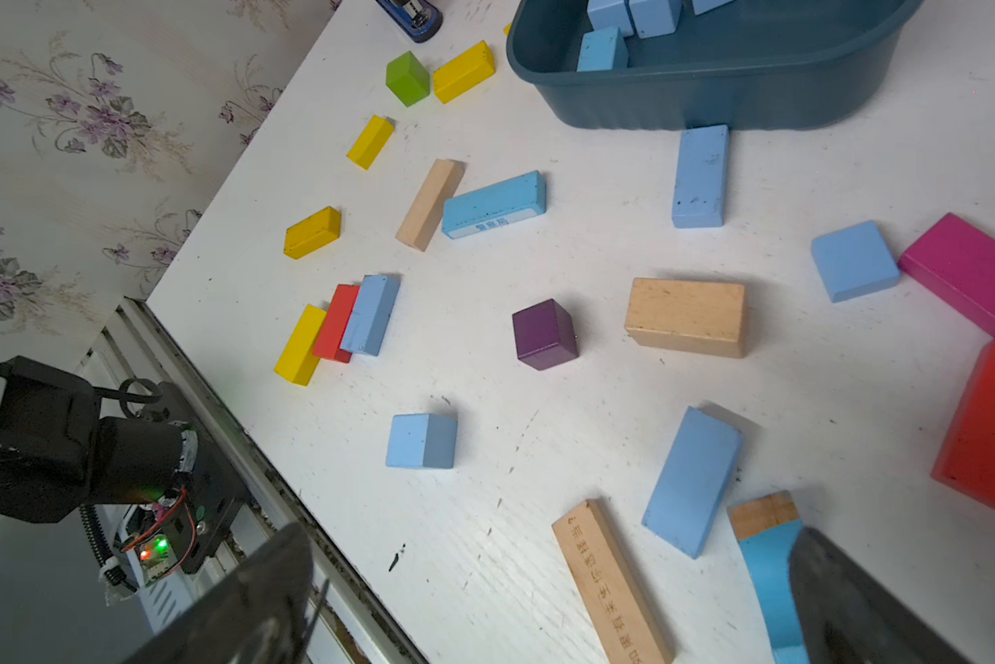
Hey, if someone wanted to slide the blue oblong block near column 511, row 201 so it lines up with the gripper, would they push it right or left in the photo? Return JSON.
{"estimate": "right"}
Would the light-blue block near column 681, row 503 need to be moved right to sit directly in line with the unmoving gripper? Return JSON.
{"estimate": false}
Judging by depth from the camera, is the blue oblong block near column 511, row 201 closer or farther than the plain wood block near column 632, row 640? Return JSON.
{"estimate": "farther"}
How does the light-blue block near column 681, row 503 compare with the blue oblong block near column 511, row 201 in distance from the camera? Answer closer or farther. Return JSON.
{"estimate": "closer"}
